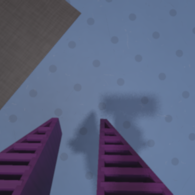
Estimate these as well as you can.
The 3D distance between the surface at <87, 189> and the surface at <37, 91> comes to 15 centimeters.
The vector from the surface at <120, 12> to the surface at <160, 176> has a length of 24 centimeters.
Seen from the camera, the surface at <87, 189> lies at a depth of 21 centimeters.
The distance separating the surface at <138, 87> and the surface at <78, 57> is roughly 10 centimeters.
The surface at <120, 12> lies at roughly 22 centimeters from the camera.
The camera is separated from the surface at <138, 87> by 21 centimeters.
The distance between the lens and the surface at <78, 57> is 22 centimeters.
The surface at <37, 91> lies at roughly 21 centimeters from the camera.
